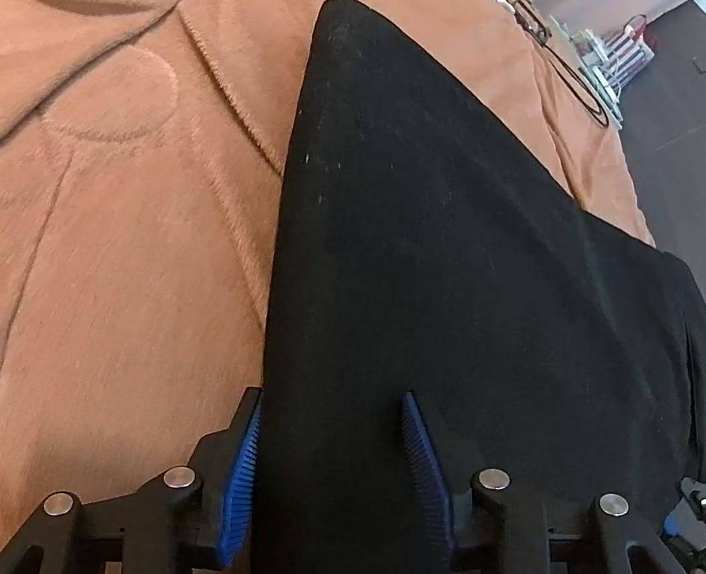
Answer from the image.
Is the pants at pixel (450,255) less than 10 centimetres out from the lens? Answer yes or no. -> No.
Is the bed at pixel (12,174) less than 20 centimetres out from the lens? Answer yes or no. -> Yes.
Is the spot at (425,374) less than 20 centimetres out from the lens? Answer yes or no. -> Yes.
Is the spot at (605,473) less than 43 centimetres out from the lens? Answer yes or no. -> Yes.
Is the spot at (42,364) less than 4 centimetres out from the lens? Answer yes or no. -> No.
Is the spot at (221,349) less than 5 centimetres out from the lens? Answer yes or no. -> No.
